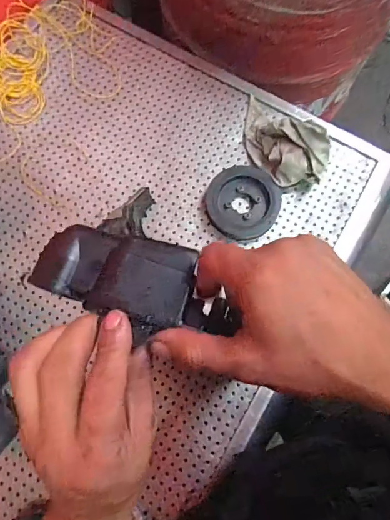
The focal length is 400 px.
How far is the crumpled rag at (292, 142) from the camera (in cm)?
76.0
